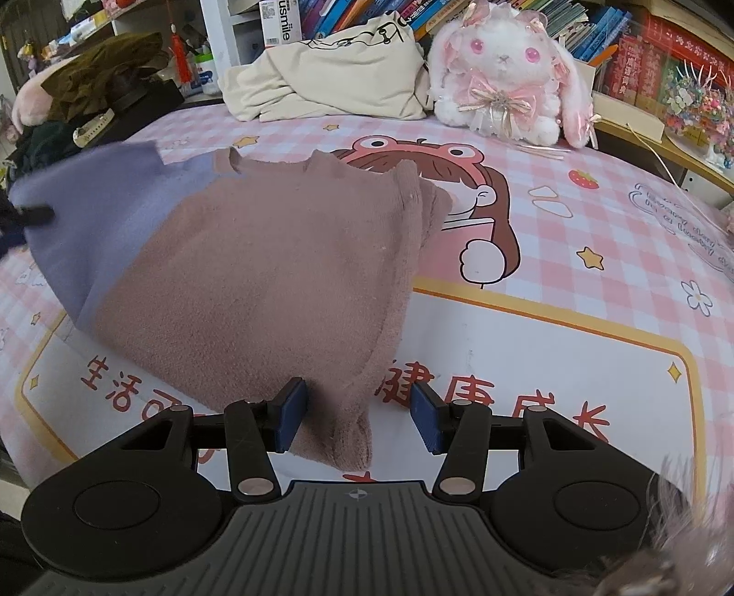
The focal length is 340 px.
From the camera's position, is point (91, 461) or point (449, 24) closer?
point (91, 461)

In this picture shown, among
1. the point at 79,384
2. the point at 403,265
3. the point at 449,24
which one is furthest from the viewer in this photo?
the point at 449,24

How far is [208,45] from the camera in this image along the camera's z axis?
1.854 ft

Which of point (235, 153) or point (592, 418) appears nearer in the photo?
point (592, 418)

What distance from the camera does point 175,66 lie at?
57.7cm

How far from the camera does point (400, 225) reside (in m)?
0.176

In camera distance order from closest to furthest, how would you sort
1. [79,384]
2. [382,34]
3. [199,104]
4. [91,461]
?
[91,461]
[79,384]
[382,34]
[199,104]

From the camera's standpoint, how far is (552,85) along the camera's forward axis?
10.74 inches

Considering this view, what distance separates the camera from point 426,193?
0.726ft

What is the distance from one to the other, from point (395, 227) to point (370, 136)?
0.774 feet

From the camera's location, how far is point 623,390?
0.505ft

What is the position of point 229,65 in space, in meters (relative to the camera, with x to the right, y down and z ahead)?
(-0.220, -0.416, 0.454)

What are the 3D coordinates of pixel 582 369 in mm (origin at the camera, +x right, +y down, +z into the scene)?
(132, 37, 167)

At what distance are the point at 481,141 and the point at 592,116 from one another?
160mm

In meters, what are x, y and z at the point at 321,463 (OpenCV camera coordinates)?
(-0.016, 0.070, 0.141)

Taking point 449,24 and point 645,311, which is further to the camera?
point 449,24

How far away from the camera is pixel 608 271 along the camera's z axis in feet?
0.691

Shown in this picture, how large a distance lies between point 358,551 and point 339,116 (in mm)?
466

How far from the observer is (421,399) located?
11.5cm

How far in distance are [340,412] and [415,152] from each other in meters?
0.289

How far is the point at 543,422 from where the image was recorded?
3.11 inches

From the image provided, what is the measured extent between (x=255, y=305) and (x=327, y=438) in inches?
2.68

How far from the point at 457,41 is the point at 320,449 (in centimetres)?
41.2
